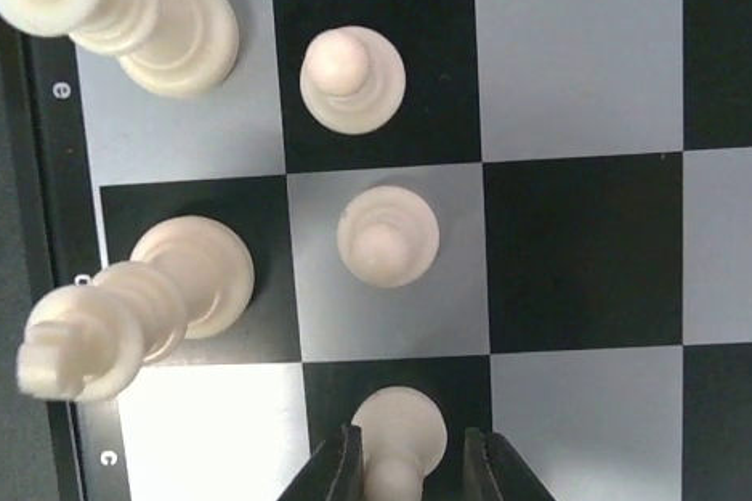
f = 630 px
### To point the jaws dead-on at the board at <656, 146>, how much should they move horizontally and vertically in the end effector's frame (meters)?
In gripper coordinates, pointing the fingers straight at the board at <656, 146> calls for a shift of 0.038 m to the right and 0.043 m up.

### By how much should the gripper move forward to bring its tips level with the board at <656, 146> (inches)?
1.0 in ahead.

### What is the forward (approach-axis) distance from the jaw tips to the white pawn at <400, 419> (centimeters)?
Around 0.8 cm to go.

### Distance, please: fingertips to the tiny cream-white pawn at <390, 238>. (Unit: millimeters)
My estimate: 39 mm.

